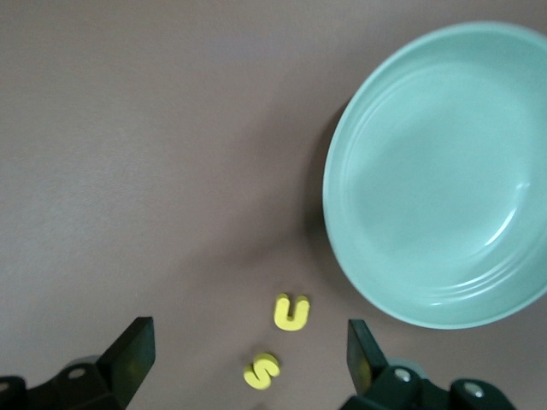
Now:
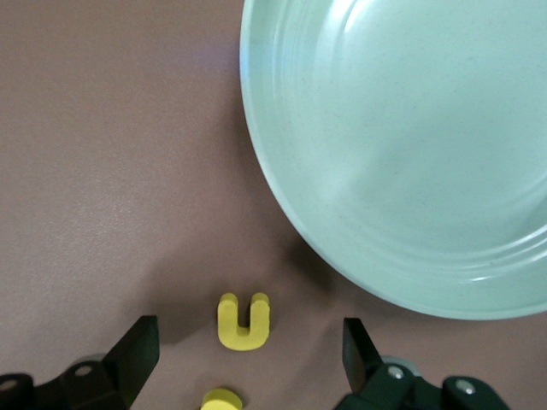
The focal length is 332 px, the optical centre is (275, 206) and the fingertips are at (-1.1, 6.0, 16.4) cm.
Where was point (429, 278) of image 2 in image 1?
[410, 300]
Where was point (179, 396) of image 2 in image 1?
[238, 355]
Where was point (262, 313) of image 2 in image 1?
[304, 309]
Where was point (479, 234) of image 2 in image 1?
[441, 276]
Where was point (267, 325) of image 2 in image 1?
[306, 317]
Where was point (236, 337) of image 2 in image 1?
[285, 321]
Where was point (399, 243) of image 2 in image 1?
[393, 276]
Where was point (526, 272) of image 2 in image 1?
[469, 302]
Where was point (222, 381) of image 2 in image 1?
[269, 349]
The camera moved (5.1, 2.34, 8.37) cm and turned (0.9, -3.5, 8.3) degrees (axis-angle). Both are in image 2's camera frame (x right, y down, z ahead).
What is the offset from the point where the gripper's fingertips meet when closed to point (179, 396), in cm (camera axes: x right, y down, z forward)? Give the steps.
In image 1: (238, 355)
Lens distortion: small
Without the rotation = (238, 355) rotated by (-0.9, 3.5, -8.3) degrees = (280, 363)
Parallax in x = 280 - 179 = 101 px
Pixels from centre = 280 - 275 = 5 px
Depth = (focal length * move right - pixels from centre * move ahead) / parallax = (332 * 5.1 - 5 * 8.37) / 101 = (1693.2 - 41.85) / 101 = 1651.35 / 101 = 16.3 cm
Right of the camera ≈ -4.8 cm
Down from the camera ≈ 9.5 cm
Offset = (right, down, depth) - fingertips = (-4.8, 9.5, 16.3) - (-1.1, 6.0, 16.4) = (-3.7, 3.5, -0.1) cm
Would closing now pinch that exact spot? no
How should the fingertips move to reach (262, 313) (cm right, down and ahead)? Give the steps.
In image 1: (304, 309)
Lens distortion: small
Without the rotation = (304, 309) rotated by (-0.9, 3.5, -8.3) degrees = (340, 309)
Parallax in x = 340 - 262 = 78 px
Pixels from centre = 340 - 275 = 65 px
Depth = (focal length * move right - pixels from centre * move ahead) / parallax = (332 * 5.1 - 65 * 8.37) / 78 = (1693.2 - 544.05) / 78 = 1149.15 / 78 = 14.7 cm
Right of the camera = (x - centre x) * depth / focal length = (262 - 275) * 14.7 / 332 = -0.6 cm
Down from the camera = (y - centre y) * depth / focal length = (313 - 206) * 14.7 / 332 = 4.7 cm
Offset = (right, down, depth) - fingertips = (-0.6, 4.7, 14.7) - (-1.1, 6.0, 16.4) = (0.5, -1.3, -1.7) cm
Would closing now pinch that exact spot? maybe
